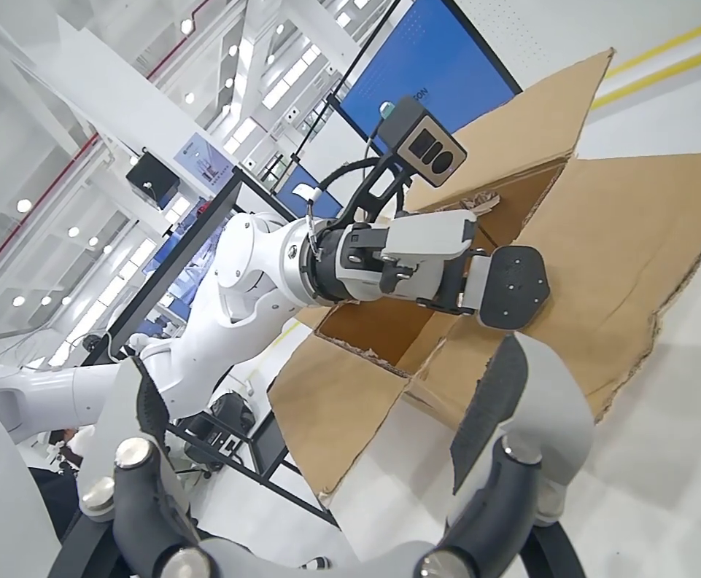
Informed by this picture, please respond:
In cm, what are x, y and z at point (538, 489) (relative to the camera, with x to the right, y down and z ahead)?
(3.7, 4.0, 6.8)

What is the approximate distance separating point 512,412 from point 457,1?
255.9cm

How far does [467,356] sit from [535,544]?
0.197 m

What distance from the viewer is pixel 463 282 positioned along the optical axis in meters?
0.272

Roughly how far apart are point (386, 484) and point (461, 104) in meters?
2.631

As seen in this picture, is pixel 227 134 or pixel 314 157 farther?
pixel 227 134

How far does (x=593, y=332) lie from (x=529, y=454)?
181mm

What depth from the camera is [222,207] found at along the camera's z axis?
1128mm

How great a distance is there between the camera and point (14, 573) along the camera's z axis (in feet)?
0.854

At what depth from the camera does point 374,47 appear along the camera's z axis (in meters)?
2.475

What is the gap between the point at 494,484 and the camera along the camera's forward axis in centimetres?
6.7

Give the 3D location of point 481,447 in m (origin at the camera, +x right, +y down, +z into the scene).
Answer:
(0.030, 0.037, 0.079)

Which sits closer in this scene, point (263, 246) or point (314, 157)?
point (263, 246)

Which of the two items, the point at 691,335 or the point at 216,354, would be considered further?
the point at 216,354

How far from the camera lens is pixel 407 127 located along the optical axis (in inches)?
10.18

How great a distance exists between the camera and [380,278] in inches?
8.60

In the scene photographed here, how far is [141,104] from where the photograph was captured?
3.552 meters
